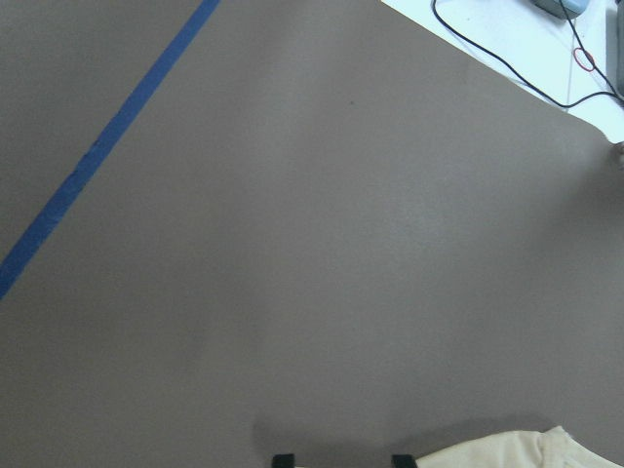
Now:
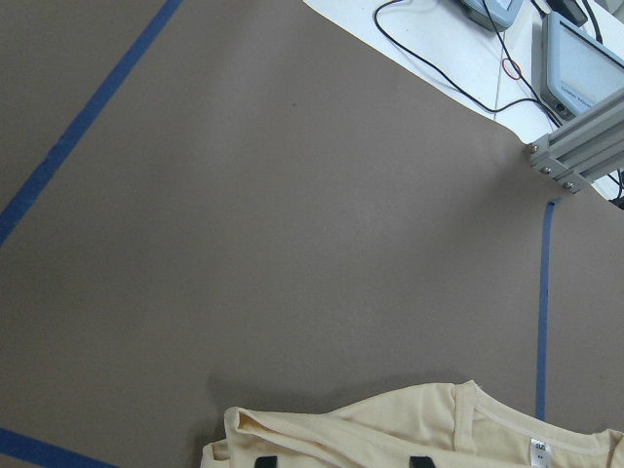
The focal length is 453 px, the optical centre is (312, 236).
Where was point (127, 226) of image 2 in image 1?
[164, 245]
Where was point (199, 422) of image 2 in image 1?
out of view
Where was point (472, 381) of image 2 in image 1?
[560, 428]
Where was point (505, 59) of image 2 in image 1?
[577, 49]
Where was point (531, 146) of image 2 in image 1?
[621, 146]
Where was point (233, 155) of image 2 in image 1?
[282, 162]
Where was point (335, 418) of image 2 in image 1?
out of view
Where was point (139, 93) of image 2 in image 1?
[179, 93]
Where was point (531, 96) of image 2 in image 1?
[607, 88]
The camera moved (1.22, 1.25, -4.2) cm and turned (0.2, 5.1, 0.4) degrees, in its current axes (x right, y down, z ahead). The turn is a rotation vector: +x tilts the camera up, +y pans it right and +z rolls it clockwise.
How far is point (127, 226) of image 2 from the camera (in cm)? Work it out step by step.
Same point in image 1: (164, 245)
Lens distortion: small
Corrected for the turn = (164, 245) rotated by (-0.2, -5.1, -0.4) degrees = (118, 248)
Shift in y = 248 − 226 = 22 px
Pixels from centre = 248 − 236 = 12 px
Depth = (focal length × move down − pixels from centre × move ahead) ÷ shift = (453 × 1.25 − 12 × (-4.2)) ÷ 22 = (566.25 − (-50.4)) ÷ 22 = 616.65 ÷ 22 = 28.0 cm
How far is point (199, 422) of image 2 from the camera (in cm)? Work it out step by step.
Same point in image 1: out of view, so can't triangulate
Depth ≈ 25.6 cm
